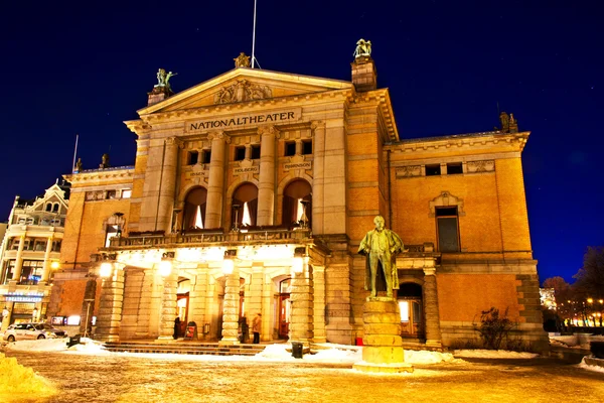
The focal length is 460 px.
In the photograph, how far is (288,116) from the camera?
33.4 metres

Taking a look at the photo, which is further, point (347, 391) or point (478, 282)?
point (478, 282)

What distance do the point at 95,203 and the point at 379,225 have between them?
33.2m

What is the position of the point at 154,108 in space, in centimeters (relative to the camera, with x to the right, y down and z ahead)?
(-1173, -740, 3653)

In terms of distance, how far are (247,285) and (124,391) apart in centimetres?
1941

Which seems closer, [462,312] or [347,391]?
[347,391]

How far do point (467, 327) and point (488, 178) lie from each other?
10747mm

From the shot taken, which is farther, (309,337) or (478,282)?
(478,282)

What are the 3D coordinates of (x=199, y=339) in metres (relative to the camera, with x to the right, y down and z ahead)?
(-6.56, 8.83, 29.52)

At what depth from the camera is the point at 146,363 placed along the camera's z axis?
18688 millimetres

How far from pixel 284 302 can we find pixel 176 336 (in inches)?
296

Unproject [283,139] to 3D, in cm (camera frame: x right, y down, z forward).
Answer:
(-137, -456, 3381)

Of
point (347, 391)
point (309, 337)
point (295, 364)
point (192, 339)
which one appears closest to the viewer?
point (347, 391)

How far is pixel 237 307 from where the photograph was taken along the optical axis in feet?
84.8

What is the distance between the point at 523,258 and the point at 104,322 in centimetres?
2760

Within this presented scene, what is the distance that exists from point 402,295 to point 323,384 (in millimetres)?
21221

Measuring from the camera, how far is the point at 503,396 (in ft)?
36.2

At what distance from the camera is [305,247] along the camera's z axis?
24.9 meters

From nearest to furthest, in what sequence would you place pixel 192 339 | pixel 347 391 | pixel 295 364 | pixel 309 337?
pixel 347 391
pixel 295 364
pixel 309 337
pixel 192 339

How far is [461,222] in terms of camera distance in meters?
33.2

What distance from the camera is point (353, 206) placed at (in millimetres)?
31359

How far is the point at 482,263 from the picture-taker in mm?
31672

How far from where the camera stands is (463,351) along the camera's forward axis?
29.0m
